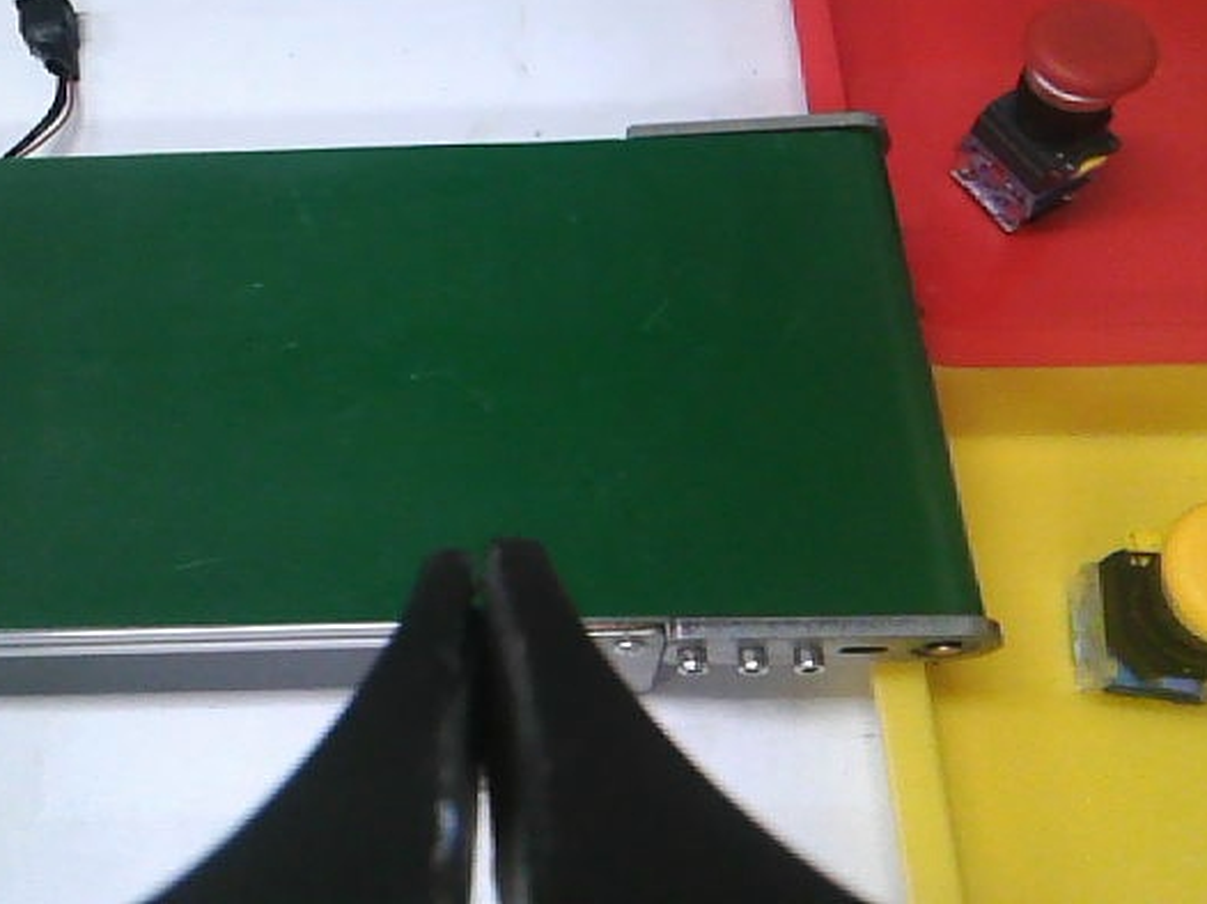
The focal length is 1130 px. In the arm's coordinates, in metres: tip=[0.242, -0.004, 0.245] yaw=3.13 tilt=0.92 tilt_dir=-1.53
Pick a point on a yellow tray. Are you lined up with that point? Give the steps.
Yellow tray: at (1042, 790)
Going straight down, the gripper lands at: (565, 852)
Offset right in the image ≈ 0.130 m
Offset up in the image ≈ 0.021 m
Image right, in the arm's axes = (cos(yaw), sin(yaw)) = (cos(3.13), sin(3.13)) = (-1.000, 0.012)
Image up, in the arm's axes = (-sin(yaw), cos(yaw)) = (-0.012, -1.000)
Move = offset right · image right + offset up · image up = 0.130 · (-1.000, 0.012) + 0.021 · (-0.012, -1.000) = (-0.130, -0.019) m
New position = tip + move = (0.242, -0.004) + (-0.130, -0.019) = (0.112, -0.023) m
Distance to move = √((-0.130)² + (-0.019)²) = 0.131 m
Lined up (within 0.02 m)? 0.131 ≥ 0.02, so no
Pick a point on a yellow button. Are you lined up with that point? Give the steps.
Yellow button: at (1189, 554)
Going straight down, the gripper lands at: (565, 852)
Offset right in the image ≈ 0.152 m
Offset up in the image ≈ 0.060 m
Image right, in the arm's axes = (cos(yaw), sin(yaw)) = (cos(3.13), sin(3.13)) = (-1.000, 0.012)
Image up, in the arm's axes = (-sin(yaw), cos(yaw)) = (-0.012, -1.000)
Move = offset right · image right + offset up · image up = 0.152 · (-1.000, 0.012) + 0.060 · (-0.012, -1.000) = (-0.153, -0.058) m
New position = tip + move = (0.242, -0.004) + (-0.153, -0.058) = (0.089, -0.062) m
Distance to move = √((-0.153)² + (-0.058)²) = 0.164 m
Lined up (within 0.02 m)? 0.164 ≥ 0.02, so no
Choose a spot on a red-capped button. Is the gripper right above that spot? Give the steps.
Red-capped button: at (1088, 49)
Going straight down, the gripper lands at: (565, 852)
Offset right in the image ≈ 0.171 m
Offset up in the image ≈ 0.216 m
Image right, in the arm's axes = (cos(yaw), sin(yaw)) = (cos(3.13), sin(3.13)) = (-1.000, 0.012)
Image up, in the arm's axes = (-sin(yaw), cos(yaw)) = (-0.012, -1.000)
Move = offset right · image right + offset up · image up = 0.171 · (-1.000, 0.012) + 0.216 · (-0.012, -1.000) = (-0.174, -0.214) m
New position = tip + move = (0.242, -0.004) + (-0.174, -0.214) = (0.068, -0.218) m
Distance to move = √((-0.174)² + (-0.214)²) = 0.276 m
Lined up (within 0.02 m)? 0.276 ≥ 0.02, so no
